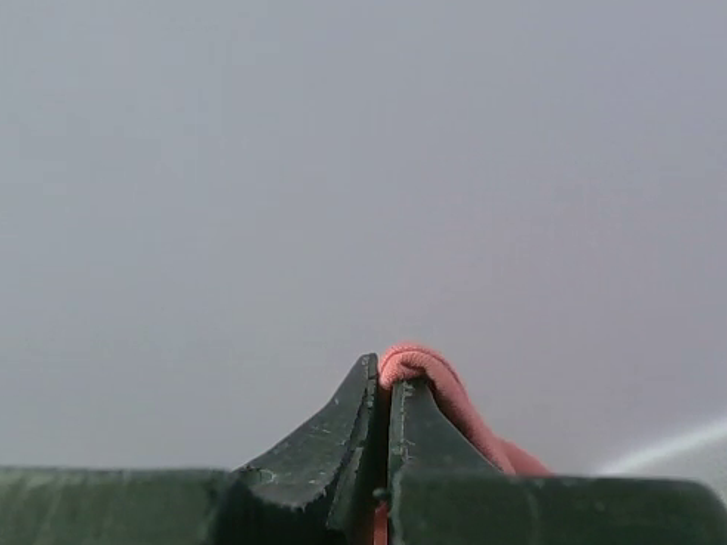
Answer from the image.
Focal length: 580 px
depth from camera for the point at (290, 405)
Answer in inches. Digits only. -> 23.9
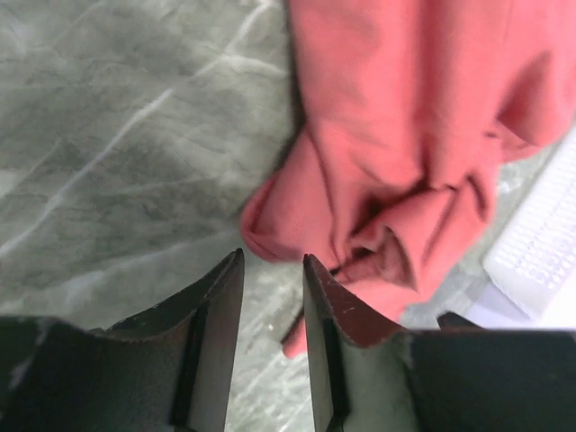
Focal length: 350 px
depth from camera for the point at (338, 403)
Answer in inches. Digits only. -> 2.5
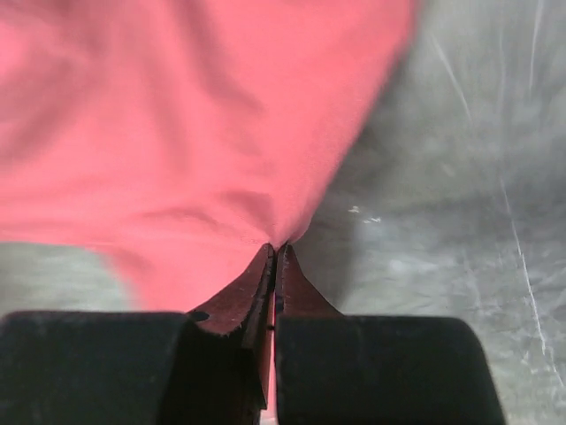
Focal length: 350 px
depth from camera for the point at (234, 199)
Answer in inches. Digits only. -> 8.1
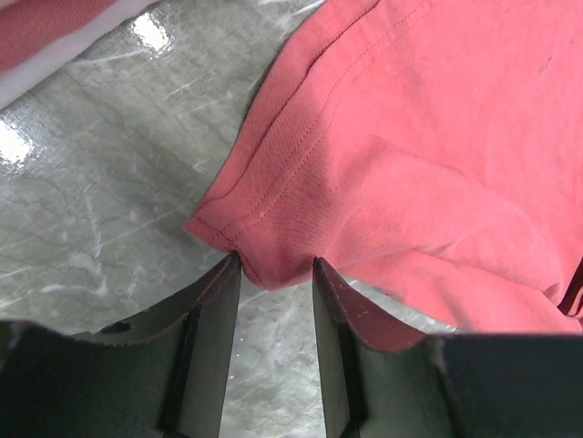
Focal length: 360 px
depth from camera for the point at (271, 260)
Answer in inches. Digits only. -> 6.9
